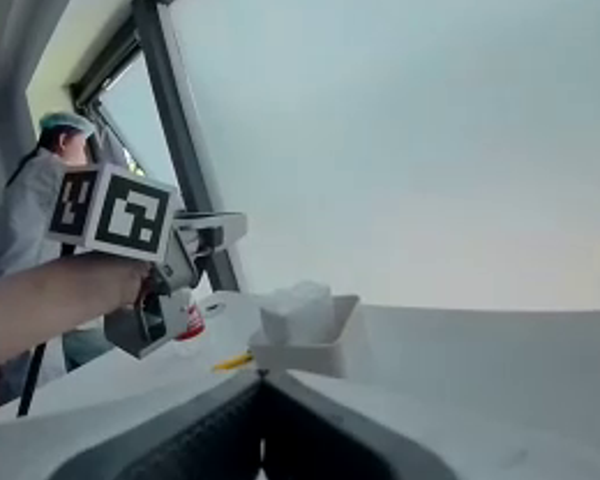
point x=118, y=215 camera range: 0.23 m
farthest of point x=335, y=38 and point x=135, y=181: point x=335, y=38
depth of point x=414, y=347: 0.45 m
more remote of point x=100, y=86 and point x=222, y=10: point x=100, y=86
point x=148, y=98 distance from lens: 1.43 m
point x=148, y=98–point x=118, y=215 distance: 1.47 m
